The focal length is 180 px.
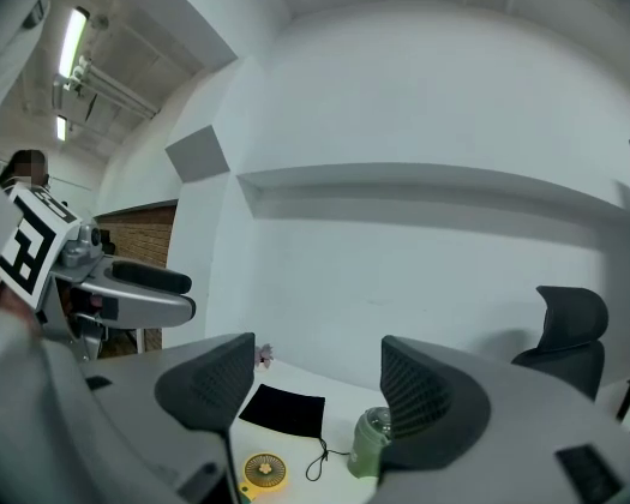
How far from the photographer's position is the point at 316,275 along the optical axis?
681 mm

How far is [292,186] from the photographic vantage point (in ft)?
2.480

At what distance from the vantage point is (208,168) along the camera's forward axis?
69.6 centimetres

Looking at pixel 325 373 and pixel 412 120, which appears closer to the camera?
pixel 412 120

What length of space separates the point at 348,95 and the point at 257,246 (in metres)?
0.725

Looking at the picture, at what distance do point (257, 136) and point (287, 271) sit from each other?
1.926ft

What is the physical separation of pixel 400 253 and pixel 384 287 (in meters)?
0.126

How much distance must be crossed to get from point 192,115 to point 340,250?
906mm

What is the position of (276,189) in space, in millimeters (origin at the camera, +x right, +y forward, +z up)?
(-176, 792, 286)

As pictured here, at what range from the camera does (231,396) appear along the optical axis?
2.65 inches

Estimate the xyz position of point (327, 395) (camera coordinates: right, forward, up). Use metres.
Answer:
(0.032, 0.464, -0.430)

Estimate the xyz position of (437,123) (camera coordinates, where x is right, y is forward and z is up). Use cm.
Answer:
(38.1, 42.5, 40.4)

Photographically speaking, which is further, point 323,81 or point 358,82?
point 323,81

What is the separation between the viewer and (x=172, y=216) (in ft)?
3.800

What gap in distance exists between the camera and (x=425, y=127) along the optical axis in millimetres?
438

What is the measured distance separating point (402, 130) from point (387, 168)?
138mm

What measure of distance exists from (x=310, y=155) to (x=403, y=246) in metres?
0.443

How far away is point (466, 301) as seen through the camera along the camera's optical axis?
0.481m

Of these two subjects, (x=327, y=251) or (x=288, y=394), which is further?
(x=327, y=251)

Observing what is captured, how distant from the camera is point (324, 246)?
68.1 centimetres

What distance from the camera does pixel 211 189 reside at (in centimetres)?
70.1

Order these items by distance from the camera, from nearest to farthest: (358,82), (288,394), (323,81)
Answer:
(288,394), (358,82), (323,81)

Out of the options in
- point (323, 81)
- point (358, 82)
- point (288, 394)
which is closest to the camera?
point (288, 394)
